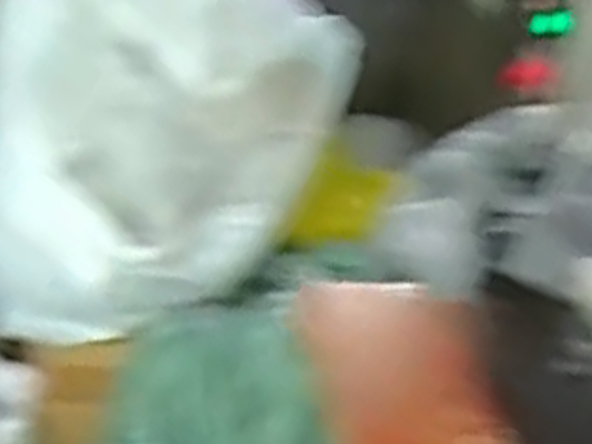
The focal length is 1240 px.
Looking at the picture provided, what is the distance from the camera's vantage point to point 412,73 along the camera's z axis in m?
1.860

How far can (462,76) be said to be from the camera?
183.3 cm

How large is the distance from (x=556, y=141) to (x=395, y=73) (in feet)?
2.120

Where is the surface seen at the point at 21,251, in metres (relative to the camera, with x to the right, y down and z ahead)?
(-0.390, 0.042, 1.743)

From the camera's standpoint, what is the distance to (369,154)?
6.213 ft

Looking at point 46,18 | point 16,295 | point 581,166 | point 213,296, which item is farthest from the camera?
point 16,295

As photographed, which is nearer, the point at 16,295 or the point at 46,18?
the point at 46,18

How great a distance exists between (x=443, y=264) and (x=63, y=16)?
562 mm

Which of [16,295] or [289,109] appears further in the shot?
[16,295]

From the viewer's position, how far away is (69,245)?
173.5 centimetres

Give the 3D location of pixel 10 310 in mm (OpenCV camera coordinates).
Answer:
(-421, 130, 1799)

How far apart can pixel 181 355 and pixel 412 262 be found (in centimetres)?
51.7

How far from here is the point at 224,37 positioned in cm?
149.7

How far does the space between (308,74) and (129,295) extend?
0.361 metres

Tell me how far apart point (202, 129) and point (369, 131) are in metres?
0.427

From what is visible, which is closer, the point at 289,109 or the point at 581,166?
the point at 581,166

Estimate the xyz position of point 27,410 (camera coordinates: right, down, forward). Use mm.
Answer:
(-378, 266, 1716)

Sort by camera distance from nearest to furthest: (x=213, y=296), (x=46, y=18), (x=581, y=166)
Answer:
(x=581, y=166), (x=46, y=18), (x=213, y=296)

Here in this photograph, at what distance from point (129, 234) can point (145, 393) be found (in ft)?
0.778

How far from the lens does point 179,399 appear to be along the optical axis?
166.4 cm

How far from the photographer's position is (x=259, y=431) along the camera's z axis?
168.1cm

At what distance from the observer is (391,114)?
1.910 meters

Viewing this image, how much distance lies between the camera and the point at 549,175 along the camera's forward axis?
125.0cm
